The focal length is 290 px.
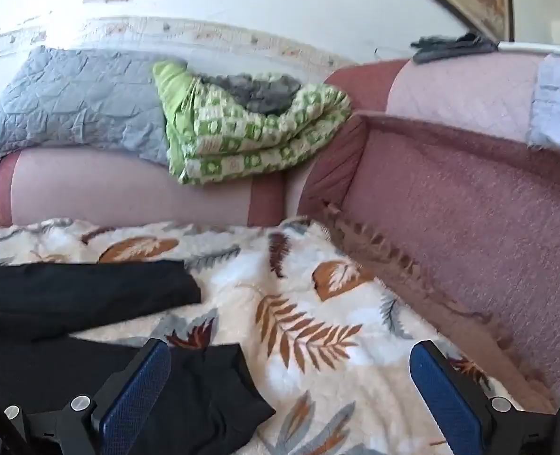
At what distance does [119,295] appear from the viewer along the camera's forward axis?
30.7cm

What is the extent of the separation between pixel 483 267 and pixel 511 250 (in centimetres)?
6.0

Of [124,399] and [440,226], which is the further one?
[440,226]

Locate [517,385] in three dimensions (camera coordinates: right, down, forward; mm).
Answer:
(304, 192, 233)

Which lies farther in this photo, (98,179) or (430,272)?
(98,179)

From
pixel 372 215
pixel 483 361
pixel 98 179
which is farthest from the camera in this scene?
pixel 372 215

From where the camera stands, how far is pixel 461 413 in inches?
2.30

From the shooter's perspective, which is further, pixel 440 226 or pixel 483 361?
pixel 440 226

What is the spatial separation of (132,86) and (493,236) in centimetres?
80.2

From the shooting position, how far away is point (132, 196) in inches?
22.91

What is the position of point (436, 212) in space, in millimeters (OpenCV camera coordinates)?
(304, -35, 507)

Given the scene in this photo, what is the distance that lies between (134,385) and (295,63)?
1033mm

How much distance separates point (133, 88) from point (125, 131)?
4.78 inches

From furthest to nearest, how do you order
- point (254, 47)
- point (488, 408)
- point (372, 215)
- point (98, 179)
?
point (254, 47), point (372, 215), point (98, 179), point (488, 408)

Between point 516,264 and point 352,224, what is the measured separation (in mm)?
363

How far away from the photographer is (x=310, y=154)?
70.0 centimetres

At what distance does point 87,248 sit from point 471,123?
27.24 inches

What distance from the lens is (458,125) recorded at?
41.9 centimetres

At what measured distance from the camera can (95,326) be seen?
26.5 centimetres

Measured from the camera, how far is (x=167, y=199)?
2.013 ft

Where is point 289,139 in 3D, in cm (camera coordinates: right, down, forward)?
(2.0, -20.4, 64.6)

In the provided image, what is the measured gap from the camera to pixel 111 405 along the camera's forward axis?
5.9cm

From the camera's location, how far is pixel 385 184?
65.4 cm
